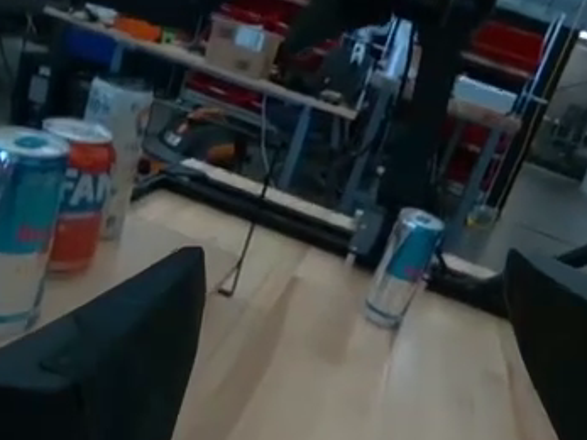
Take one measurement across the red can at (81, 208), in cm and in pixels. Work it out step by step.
Physical size ≈ 12.6 cm
Endpoints: (78, 119), (83, 268)
Apparent size = √((83 - 78)² + (268 - 119)²) = 149 px
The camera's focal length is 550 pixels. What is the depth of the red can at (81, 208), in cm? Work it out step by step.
Depth = focal length × physical size / apparent size = 550 × 12.6 / 149 = 46.5 cm
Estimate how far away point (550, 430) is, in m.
0.55
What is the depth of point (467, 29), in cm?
61.7
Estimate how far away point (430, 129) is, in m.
0.70
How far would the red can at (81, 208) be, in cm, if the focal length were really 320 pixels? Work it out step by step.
Depth = focal length × physical size / apparent size = 320 × 12.6 / 149 = 27.1 cm
